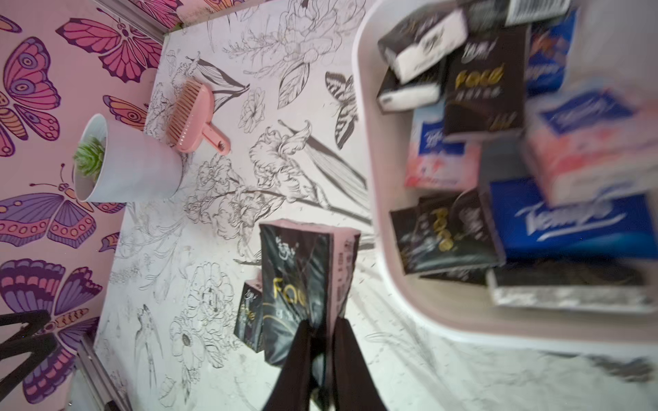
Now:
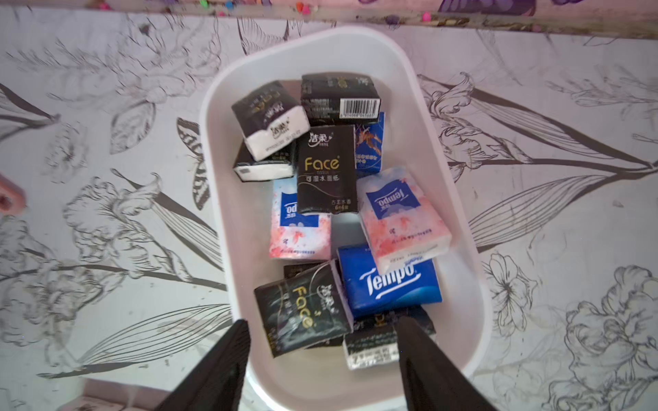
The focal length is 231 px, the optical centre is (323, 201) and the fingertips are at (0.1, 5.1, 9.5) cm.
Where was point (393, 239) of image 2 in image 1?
[582, 155]
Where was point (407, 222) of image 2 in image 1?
[610, 134]
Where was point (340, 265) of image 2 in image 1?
[490, 198]
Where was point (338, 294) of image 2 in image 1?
[485, 222]
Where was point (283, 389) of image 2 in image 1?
[416, 301]
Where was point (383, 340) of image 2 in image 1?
[549, 280]
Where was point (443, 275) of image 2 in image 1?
out of view
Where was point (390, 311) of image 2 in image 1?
[560, 258]
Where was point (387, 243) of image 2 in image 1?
[571, 160]
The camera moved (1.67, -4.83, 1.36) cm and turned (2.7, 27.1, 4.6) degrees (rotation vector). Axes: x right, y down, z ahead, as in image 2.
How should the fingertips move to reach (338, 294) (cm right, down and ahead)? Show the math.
In image 1: (485, 222)
Lens distortion: small
Without the rotation = (485, 222) rotated by (-2.7, -27.1, -4.6) degrees = (357, 222)
Parallax in y = 222 - 294 = -72 px
Pixels from centre = 222 - 201 = 21 px
Depth = (focal length * move down - pixels from centre * move ahead) / parallax = (231 * (-4.83) - 21 * 1.36) / (-72) = (-1115.73 - 28.56) / (-72) = -1144.29 / (-72) = 15.9 cm
Right of the camera: about 1.1 cm
Down from the camera: about 6.0 cm
Offset = (right, down, depth) - fingertips = (1.1, 6.0, 15.9) - (0.1, 5.1, 9.5) = (1.0, 0.9, 6.4) cm
Between the fingers? no
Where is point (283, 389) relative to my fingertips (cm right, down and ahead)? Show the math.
In image 1: (416, 301)
Lens distortion: small
Without the rotation = (416, 301) rotated by (-2.7, -27.1, -4.6) degrees = (310, 303)
Parallax in y = 303 - 389 = -86 px
Pixels from centre = 303 - 201 = 102 px
Depth = (focal length * move down - pixels from centre * move ahead) / parallax = (231 * (-4.83) - 102 * 1.36) / (-86) = (-1115.73 - 138.72) / (-86) = -1254.45 / (-86) = 14.6 cm
Right of the camera: about -2.5 cm
Down from the camera: about 11.1 cm
Offset = (right, down, depth) - fingertips = (-2.5, 11.1, 14.6) - (0.1, 5.1, 9.5) = (-2.6, 6.0, 5.1) cm
Between the fingers? no
